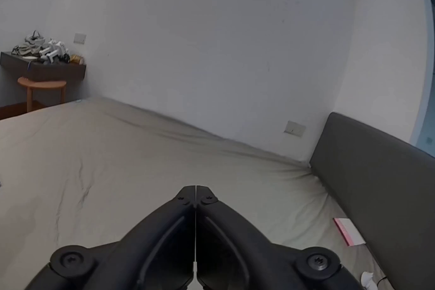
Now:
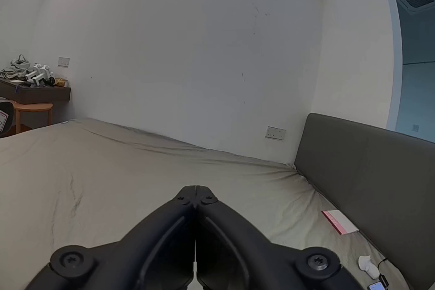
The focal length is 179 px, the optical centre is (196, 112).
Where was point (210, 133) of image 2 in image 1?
[228, 122]
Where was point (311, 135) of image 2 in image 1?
[330, 136]
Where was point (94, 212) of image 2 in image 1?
[103, 205]
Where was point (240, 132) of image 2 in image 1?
[259, 124]
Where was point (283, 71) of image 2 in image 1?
[309, 64]
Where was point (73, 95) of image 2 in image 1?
[88, 73]
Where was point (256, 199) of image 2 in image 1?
[271, 199]
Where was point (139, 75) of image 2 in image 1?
[158, 56]
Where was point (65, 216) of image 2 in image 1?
[71, 208]
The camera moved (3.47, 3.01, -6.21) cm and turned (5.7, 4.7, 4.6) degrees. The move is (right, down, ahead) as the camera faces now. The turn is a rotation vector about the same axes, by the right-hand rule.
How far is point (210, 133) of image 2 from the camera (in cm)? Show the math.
Match in image 1: (228, 122)
Lens distortion: small
Without the rotation = (228, 122) rotated by (-5.7, -4.7, -4.6) degrees = (215, 138)
Disparity in x = 215 - 210 = 5 px, too small to triangulate
Estimated depth ≈ 147.5 cm
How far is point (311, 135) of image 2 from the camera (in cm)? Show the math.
Match in image 1: (330, 136)
Lens distortion: too large to triangulate
Estimated depth ≈ 124.1 cm
